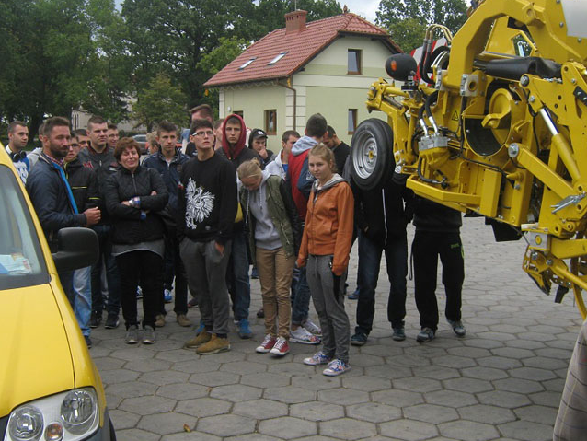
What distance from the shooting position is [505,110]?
4.74 metres

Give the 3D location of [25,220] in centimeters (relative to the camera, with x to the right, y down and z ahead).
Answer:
(-158, 0, 388)

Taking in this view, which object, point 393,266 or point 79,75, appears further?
point 79,75

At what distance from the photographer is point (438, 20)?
259 feet

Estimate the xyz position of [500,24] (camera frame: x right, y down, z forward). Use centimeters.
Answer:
(156, -148, 496)

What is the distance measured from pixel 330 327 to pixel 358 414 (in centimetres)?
117

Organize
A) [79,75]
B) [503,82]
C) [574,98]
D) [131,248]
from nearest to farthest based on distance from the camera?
[574,98], [503,82], [131,248], [79,75]

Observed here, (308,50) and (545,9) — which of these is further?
(308,50)

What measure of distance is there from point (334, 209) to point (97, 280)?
310 cm

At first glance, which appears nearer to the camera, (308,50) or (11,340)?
(11,340)

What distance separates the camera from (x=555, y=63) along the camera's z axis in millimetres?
4350

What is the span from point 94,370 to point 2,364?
1.69 ft

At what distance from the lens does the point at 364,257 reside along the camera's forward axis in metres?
6.51

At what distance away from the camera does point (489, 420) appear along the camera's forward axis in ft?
15.6

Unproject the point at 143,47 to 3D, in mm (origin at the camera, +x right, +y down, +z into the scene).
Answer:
(-13239, -15223, 57677)

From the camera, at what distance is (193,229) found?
632 centimetres

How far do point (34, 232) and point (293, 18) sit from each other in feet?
123

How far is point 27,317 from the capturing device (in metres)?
3.21

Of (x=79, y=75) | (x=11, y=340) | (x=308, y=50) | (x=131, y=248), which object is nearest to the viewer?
(x=11, y=340)

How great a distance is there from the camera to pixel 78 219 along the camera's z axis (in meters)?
6.07

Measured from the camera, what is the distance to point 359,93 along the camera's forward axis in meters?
36.5

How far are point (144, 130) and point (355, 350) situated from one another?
60077mm

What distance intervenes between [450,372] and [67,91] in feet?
177
